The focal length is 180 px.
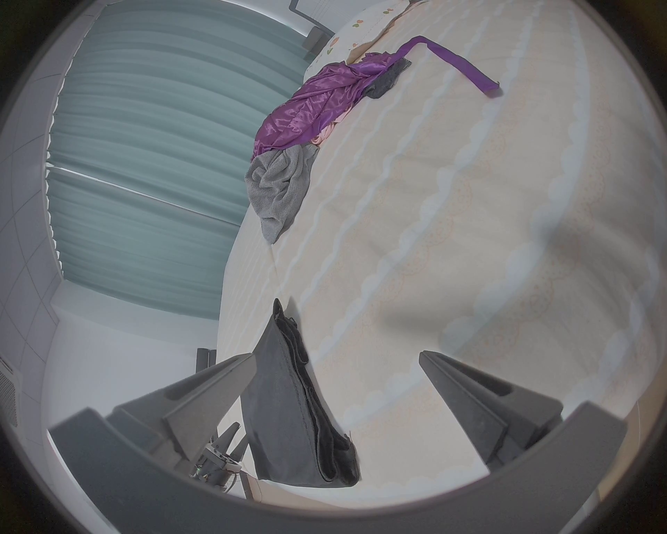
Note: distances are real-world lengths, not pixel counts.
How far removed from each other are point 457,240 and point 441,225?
0.059ft

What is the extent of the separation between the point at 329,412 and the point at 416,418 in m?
0.10

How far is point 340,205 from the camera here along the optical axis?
8.97 inches

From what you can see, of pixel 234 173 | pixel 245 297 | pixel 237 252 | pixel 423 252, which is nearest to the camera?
pixel 423 252

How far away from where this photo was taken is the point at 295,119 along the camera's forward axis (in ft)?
1.07

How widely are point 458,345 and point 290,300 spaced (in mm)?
235

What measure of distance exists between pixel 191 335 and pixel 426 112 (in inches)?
114.66

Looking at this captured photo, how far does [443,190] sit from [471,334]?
10.5 cm

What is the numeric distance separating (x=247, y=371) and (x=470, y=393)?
102 millimetres

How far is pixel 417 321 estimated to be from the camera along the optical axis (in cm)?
11.7

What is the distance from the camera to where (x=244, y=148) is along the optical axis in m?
1.19

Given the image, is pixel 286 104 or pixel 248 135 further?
pixel 248 135

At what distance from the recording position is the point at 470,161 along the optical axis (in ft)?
0.34

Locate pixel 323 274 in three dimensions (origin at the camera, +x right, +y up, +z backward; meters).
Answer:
(-0.012, -0.008, -0.221)

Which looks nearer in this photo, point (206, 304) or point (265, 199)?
point (265, 199)

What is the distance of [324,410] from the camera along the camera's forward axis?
16.1cm

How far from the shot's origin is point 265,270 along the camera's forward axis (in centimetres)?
42.1

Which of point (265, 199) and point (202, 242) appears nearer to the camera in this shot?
point (265, 199)

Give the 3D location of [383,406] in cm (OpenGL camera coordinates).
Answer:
(3.9, -10.7, -11.5)

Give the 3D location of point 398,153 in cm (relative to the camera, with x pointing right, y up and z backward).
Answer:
(7.0, 12.1, -16.6)

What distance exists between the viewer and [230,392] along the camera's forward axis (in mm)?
66

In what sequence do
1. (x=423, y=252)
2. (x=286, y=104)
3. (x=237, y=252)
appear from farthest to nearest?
(x=237, y=252), (x=286, y=104), (x=423, y=252)

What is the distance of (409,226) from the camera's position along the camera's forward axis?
0.14 meters
